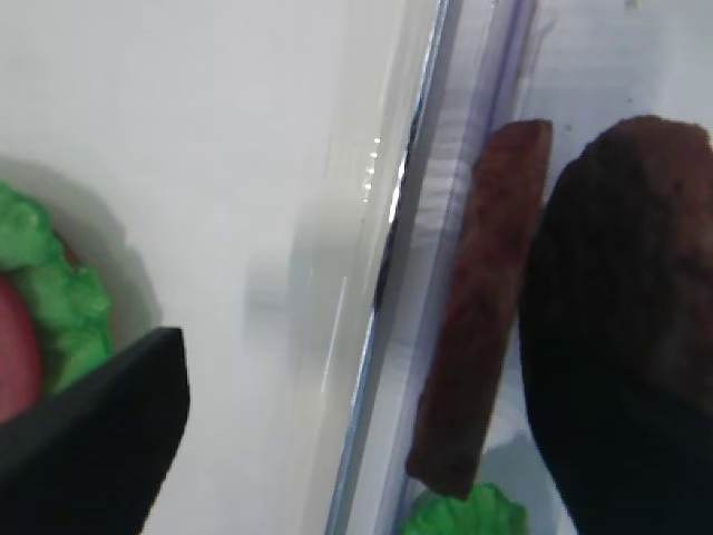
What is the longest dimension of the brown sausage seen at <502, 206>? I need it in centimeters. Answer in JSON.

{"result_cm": 8.0}

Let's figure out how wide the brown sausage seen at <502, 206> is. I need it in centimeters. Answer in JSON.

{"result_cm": 1.2}

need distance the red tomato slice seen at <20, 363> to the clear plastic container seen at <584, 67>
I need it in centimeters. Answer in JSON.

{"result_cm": 19.5}

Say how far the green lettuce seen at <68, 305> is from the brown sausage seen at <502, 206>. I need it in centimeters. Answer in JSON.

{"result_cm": 13.6}

